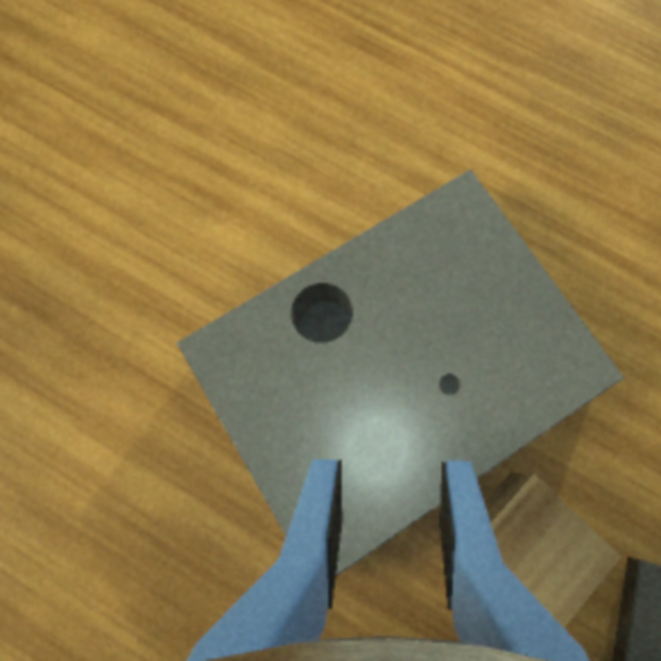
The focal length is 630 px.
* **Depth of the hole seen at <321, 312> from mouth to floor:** 2.1 centimetres
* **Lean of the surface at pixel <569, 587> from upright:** 90°
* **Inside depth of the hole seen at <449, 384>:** 0.5 centimetres
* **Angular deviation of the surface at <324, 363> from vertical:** 90°
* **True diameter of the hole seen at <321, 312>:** 1.7 centimetres
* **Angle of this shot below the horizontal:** 77°
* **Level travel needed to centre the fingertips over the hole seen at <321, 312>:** 4.9 centimetres
